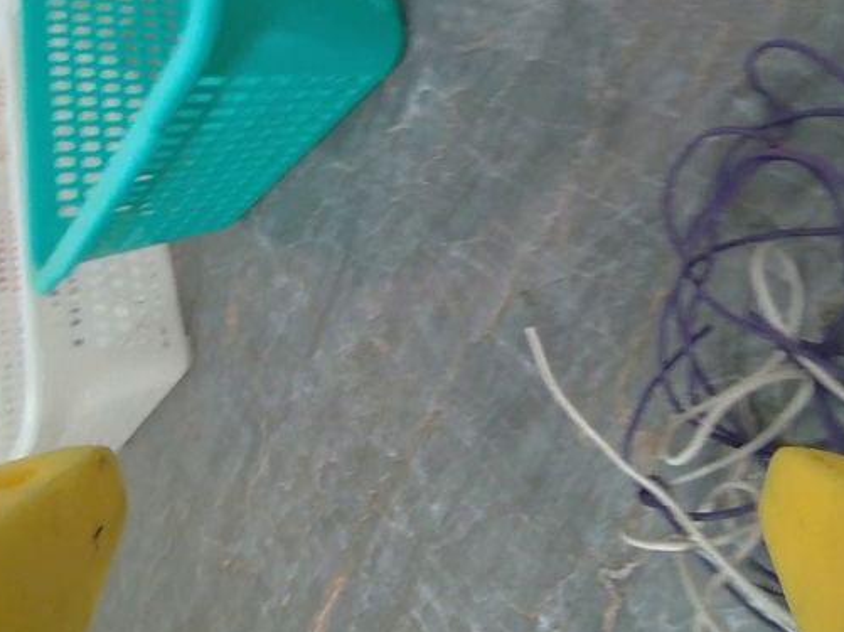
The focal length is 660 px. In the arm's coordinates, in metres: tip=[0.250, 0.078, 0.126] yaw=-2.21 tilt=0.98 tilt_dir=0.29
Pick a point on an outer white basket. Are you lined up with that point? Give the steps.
Outer white basket: at (71, 366)
Spot straight below the gripper: (786, 387)
Gap right in the image ≈ -0.348 m
Gap up in the image ≈ -0.023 m (measured parallel to the ground, though from here the point appears above the landing spot)
Image right, in the arm's axes = (cos(yaw), sin(yaw)) = (cos(-2.21), sin(-2.21)) = (-0.597, -0.803)
Image up, in the arm's axes = (-sin(yaw), cos(yaw)) = (0.803, -0.597)
Move = gap right × image right + gap up × image up = -0.348 × (-0.597, -0.803) + (-0.023) × (0.803, -0.597) = (0.189, 0.293) m
Goal = tip + move = (0.250, 0.078) + (0.189, 0.293) = (0.439, 0.371) m
Length of the move = √(0.189² + 0.293²) = 0.349 m
Lined up (within 0.02 m)? 0.349 ≥ 0.02, so no
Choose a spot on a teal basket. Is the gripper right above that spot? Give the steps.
Teal basket: at (209, 12)
Spot straight below the gripper: (786, 387)
Gap right in the image ≈ -0.109 m
Gap up in the image ≈ 0.103 m
Image right, in the arm's axes = (cos(yaw), sin(yaw)) = (cos(-2.21), sin(-2.21)) = (-0.597, -0.803)
Image up, in the arm's axes = (-sin(yaw), cos(yaw)) = (0.803, -0.597)
Move = gap right × image right + gap up × image up = -0.109 × (-0.597, -0.803) + 0.103 × (0.803, -0.597) = (0.148, 0.026) m
Goal = tip + move = (0.250, 0.078) + (0.148, 0.026) = (0.398, 0.104) m
Length of the move = √(0.148² + 0.026²) = 0.150 m
Lined up (within 0.02 m)? 0.150 ≥ 0.02, so no
